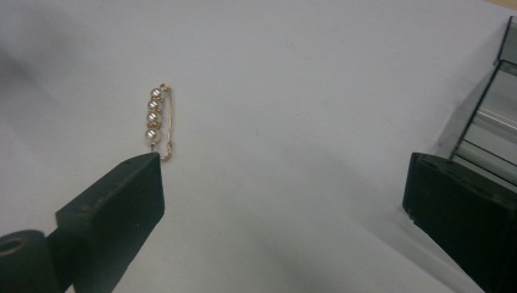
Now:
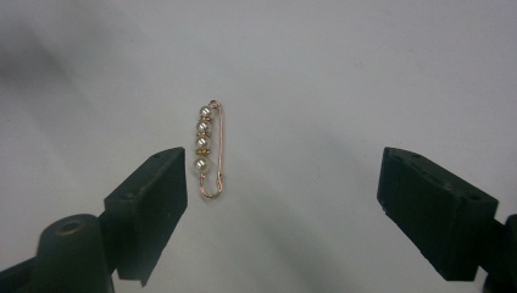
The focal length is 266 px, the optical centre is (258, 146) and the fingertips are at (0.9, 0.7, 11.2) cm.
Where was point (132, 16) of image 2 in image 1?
[93, 27]
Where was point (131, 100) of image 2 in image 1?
[91, 92]
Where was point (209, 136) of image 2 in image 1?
[160, 113]
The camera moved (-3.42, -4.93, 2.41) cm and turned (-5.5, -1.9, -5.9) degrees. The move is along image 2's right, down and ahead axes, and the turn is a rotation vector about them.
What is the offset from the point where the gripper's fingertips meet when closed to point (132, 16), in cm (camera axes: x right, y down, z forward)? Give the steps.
In image 1: (93, 27)
Lens distortion: small
Without the rotation = (93, 27) rotated by (5.5, 1.9, 5.9) degrees = (112, -19)
Parallax in y = -19 - 16 = -35 px
Pixels from centre = -19 - 146 = -165 px
Depth = (focal length * move down - pixels from centre * move ahead) / parallax = (266 * (-4.93) - (-165) * 2.41) / (-35) = (-1311.38 - (-397.65)) / (-35) = -913.73 / (-35) = 26.1 cm
Right of the camera = (x - centre x) * depth / focal length = (132 - 258) * 26.1 / 266 = -12.4 cm
Down from the camera = (y - centre y) * depth / focal length = (16 - 146) * 26.1 / 266 = -12.8 cm
Offset = (right, down, depth) - fingertips = (-12.4, -12.8, 26.1) - (0.9, 0.7, 11.2) = (-13.3, -13.5, 14.9) cm
Between the fingers? no
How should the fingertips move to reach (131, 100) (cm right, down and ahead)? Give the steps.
In image 1: (91, 92)
Lens distortion: small
Without the rotation = (91, 92) rotated by (5.5, 1.9, 5.9) degrees = (106, 49)
Parallax in y = 49 - 100 = -51 px
Pixels from centre = 49 - 146 = -97 px
Depth = (focal length * move down - pixels from centre * move ahead) / parallax = (266 * (-4.93) - (-97) * 2.41) / (-51) = (-1311.38 - (-233.77)) / (-51) = -1077.61 / (-51) = 21.1 cm
Right of the camera = (x - centre x) * depth / focal length = (131 - 258) * 21.1 / 266 = -10.1 cm
Down from the camera = (y - centre y) * depth / focal length = (100 - 146) * 21.1 / 266 = -3.6 cm
Offset = (right, down, depth) - fingertips = (-10.1, -3.6, 21.1) - (0.9, 0.7, 11.2) = (-11.0, -4.3, 9.9) cm
Between the fingers? no
